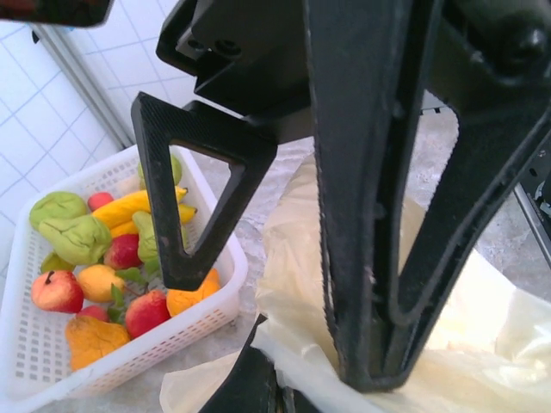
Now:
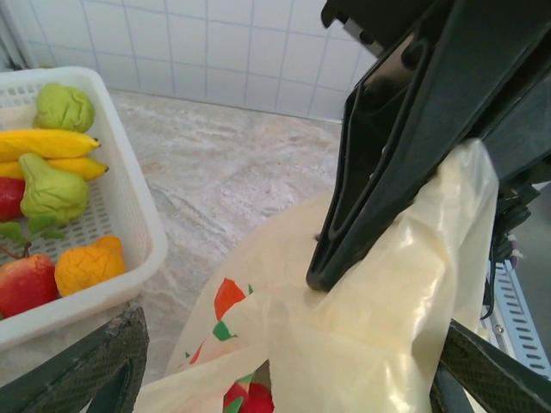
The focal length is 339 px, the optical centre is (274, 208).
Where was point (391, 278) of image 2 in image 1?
moved
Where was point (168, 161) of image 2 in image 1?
hidden
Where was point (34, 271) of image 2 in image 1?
[152, 304]
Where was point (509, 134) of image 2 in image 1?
moved
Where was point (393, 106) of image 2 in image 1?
moved
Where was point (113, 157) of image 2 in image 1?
[198, 201]
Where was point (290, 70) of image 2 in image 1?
hidden
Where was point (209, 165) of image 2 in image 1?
[285, 189]
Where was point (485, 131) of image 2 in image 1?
moved
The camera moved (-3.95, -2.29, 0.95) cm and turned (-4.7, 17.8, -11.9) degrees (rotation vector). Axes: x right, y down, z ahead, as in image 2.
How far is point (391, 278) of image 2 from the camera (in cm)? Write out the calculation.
Match in image 1: it moved, so can't triangulate
Depth ≈ 7.9 cm
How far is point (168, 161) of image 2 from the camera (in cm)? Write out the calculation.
Match in image 1: hidden, so can't triangulate
Depth ≈ 51.1 cm
